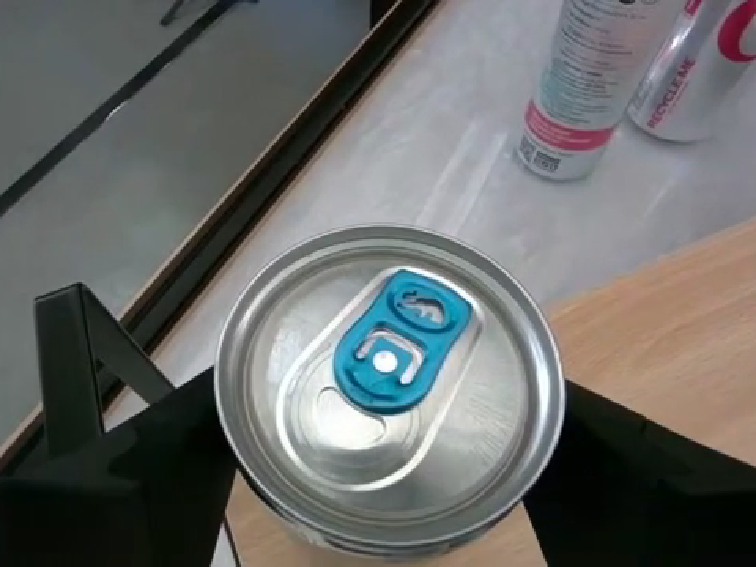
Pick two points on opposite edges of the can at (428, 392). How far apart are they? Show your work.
Real span ≈ 5.4 cm
Edges: (216, 392), (563, 392)
Span in the image = 563 − 216 = 347 px
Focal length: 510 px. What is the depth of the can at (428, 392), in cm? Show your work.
Distance = focal length × real span / span in the image = 510 × 5.4 / 347 = 7.9 cm
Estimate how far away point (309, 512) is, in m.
0.07
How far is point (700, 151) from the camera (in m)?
0.36
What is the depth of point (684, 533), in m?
0.05
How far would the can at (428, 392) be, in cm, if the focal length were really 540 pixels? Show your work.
Distance = focal length × real span / span in the image = 540 × 5.4 / 347 = 8.4 cm
